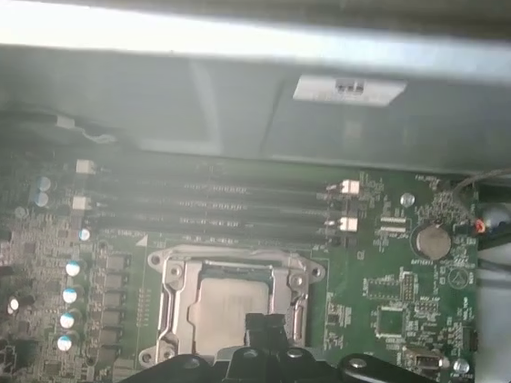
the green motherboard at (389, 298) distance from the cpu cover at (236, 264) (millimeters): 92
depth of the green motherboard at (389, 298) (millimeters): 213
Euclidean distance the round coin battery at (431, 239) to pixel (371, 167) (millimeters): 55
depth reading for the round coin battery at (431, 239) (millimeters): 212
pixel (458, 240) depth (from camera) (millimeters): 218
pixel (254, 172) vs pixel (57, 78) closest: pixel (57, 78)
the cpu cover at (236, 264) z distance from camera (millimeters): 204
